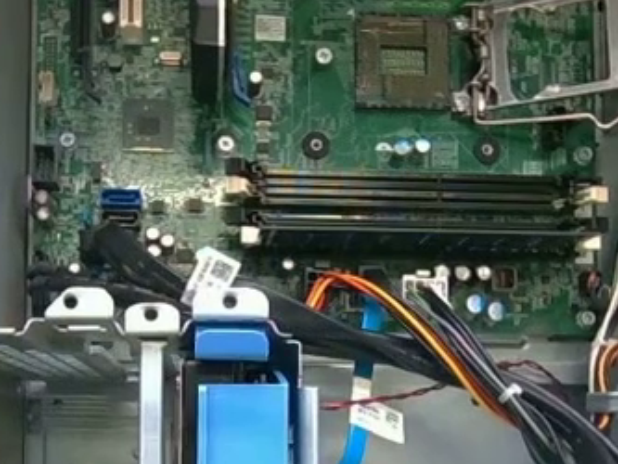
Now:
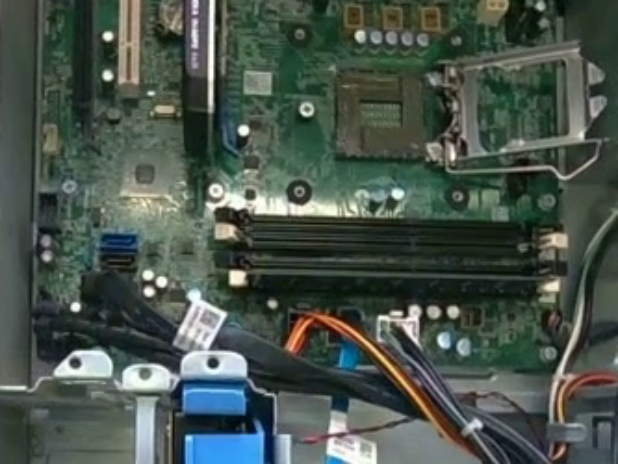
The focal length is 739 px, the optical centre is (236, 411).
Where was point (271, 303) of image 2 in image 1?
[287, 264]
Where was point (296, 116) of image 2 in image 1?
[312, 63]
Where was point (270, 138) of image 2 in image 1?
[283, 87]
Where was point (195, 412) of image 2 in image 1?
[210, 357]
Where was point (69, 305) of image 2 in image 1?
[67, 266]
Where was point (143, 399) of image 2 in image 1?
[149, 346]
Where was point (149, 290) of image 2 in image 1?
[154, 249]
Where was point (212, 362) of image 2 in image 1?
[229, 301]
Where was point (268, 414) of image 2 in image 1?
[291, 365]
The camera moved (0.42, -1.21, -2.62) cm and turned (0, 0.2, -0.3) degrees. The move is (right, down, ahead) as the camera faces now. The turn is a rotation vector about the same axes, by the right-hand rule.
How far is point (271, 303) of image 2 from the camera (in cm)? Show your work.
Match in image 1: (287, 264)
Lens distortion: small
Corrected for the turn = (287, 264) rotated by (0, -0.2, 0.3) degrees = (285, 264)
Parallax in y = 264 - 303 = -39 px
Pixels from centre = 264 - 411 = -147 px
Depth = (focal length · move down - pixels from centre · move ahead) / parallax = (739 · (-1.21) - (-147) · (-2.62)) / (-39) = (-894.19 - 385.14) / (-39) = -1279.33 / (-39) = 32.8 cm
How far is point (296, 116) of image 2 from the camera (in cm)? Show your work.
Match in image 1: (312, 63)
Lens distortion: small
Corrected for the turn = (312, 63) rotated by (0, -0.2, 0.3) degrees = (311, 64)
Parallax in y = 64 - 116 = -52 px
Pixels from centre = 64 - 411 = -347 px
Depth = (focal length · move down - pixels from centre · move ahead) / parallax = (739 · (-1.21) - (-347) · (-2.62)) / (-52) = (-894.19 - 909.14) / (-52) = -1803.33 / (-52) = 34.7 cm
